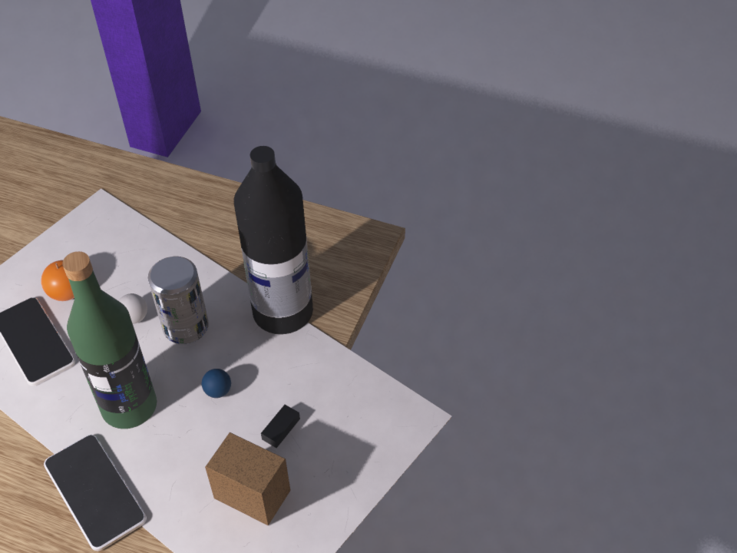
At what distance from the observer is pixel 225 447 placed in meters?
1.243

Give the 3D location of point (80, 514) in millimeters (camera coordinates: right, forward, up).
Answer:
(-359, 1272, -296)

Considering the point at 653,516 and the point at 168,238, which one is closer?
the point at 168,238

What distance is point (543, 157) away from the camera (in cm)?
274.5

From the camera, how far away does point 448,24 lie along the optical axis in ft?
10.232

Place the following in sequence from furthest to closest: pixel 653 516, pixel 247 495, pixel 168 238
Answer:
pixel 653 516 > pixel 168 238 > pixel 247 495

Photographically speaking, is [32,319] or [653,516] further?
[653,516]

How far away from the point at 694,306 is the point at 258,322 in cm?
134.2

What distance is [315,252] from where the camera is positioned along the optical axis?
5.093 feet

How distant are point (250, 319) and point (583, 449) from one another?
39.36 inches

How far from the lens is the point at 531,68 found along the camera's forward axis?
298.0 centimetres

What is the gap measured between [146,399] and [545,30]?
2.141 meters

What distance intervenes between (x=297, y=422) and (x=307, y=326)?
15.8cm

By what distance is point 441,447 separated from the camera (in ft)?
7.188

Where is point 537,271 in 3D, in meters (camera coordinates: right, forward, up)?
(0.414, 2.495, 0.012)

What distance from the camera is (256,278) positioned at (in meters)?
1.366

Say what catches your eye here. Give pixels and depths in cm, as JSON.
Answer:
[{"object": "bottle", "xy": [274, 245], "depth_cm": 130.4}, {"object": "ball", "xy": [134, 306], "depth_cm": 143.8}]

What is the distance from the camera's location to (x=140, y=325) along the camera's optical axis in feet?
4.811
